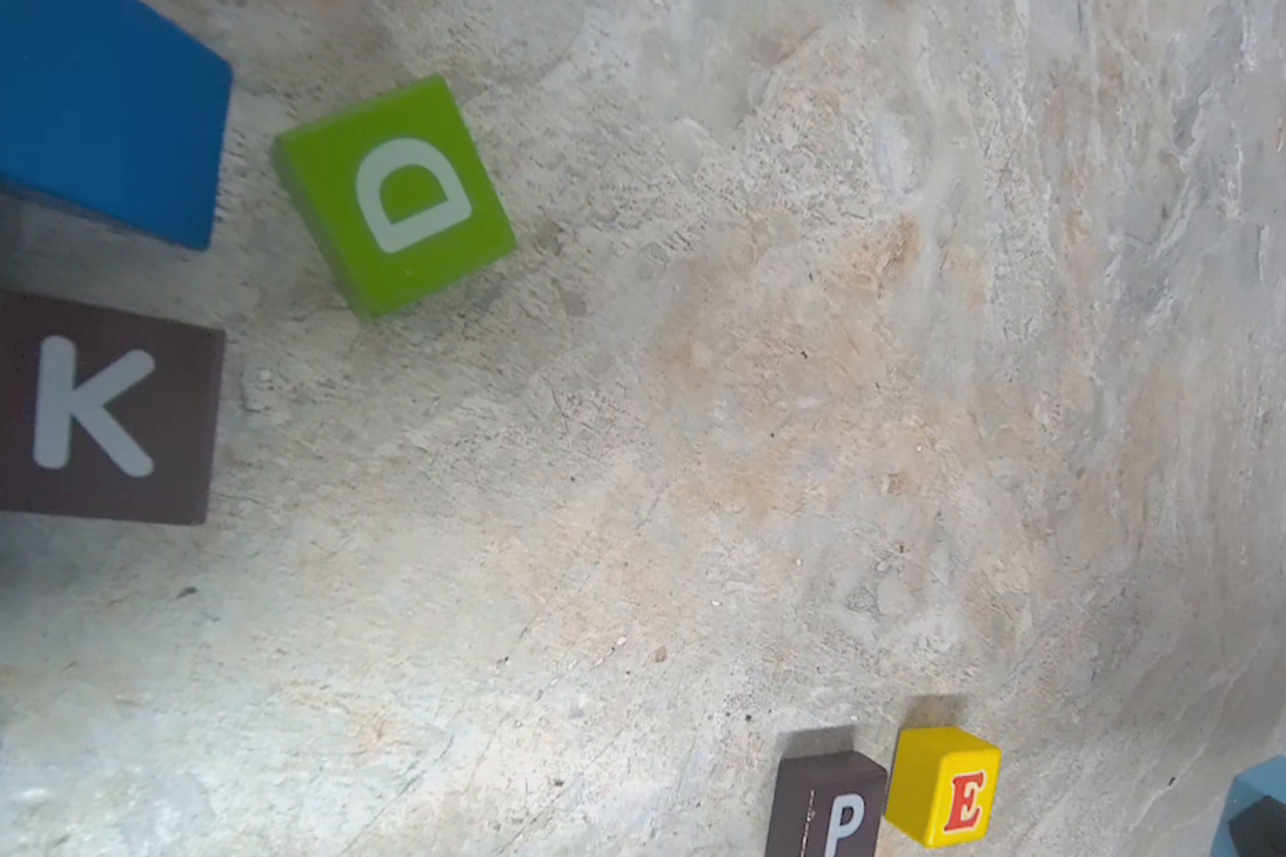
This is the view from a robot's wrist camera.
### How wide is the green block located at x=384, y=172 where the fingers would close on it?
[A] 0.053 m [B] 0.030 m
B

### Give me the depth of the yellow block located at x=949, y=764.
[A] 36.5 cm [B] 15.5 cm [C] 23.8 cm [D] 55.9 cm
C

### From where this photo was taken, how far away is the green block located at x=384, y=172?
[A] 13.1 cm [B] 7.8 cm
A

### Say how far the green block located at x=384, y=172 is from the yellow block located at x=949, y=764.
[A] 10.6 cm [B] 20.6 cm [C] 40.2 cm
B

